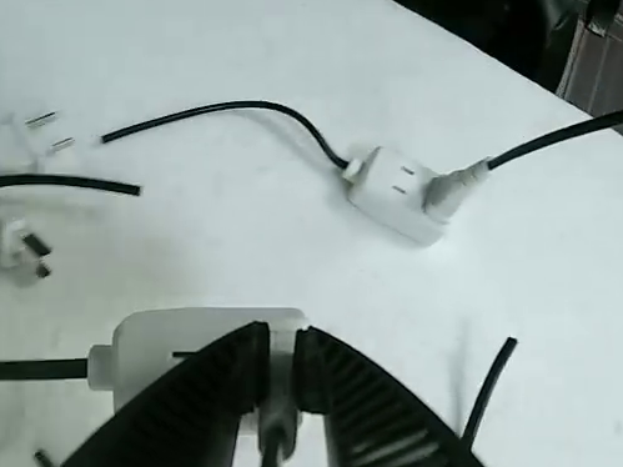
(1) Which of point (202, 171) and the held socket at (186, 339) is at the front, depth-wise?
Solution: The held socket at (186, 339).
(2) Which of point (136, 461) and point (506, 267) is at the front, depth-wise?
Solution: Point (136, 461).
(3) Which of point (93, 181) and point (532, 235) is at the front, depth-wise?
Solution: Point (93, 181).
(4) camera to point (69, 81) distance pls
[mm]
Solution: 264mm.
